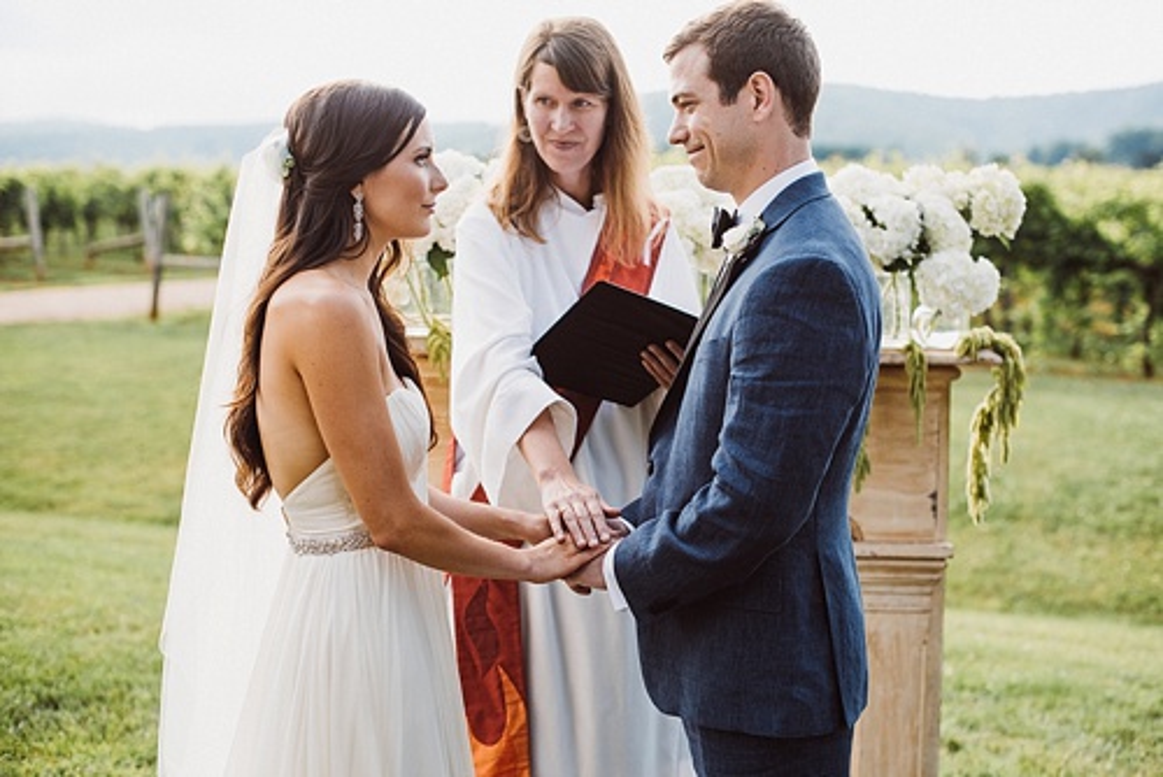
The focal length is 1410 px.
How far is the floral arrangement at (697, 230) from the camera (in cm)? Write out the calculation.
Edges: (656, 167), (712, 286)
Real span: about 35.8 cm
Span in pixels = sqrt((712 - 656)^2 + (286 - 167)^2) = 132 px
Distance from the camera = focal length * real span / span in pixels = 1410 * 35.8 / 132 = 382.4 cm
